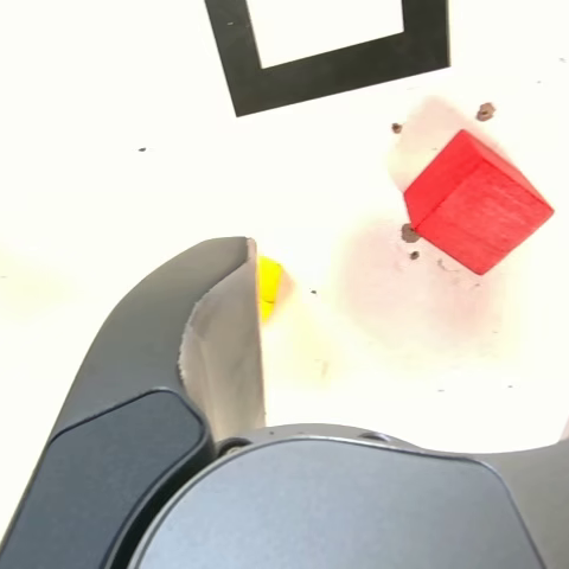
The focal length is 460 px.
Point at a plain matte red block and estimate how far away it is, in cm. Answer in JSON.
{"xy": [474, 206], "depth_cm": 18.8}
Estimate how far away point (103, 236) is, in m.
0.274
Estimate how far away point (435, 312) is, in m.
0.270
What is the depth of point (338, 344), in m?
0.293
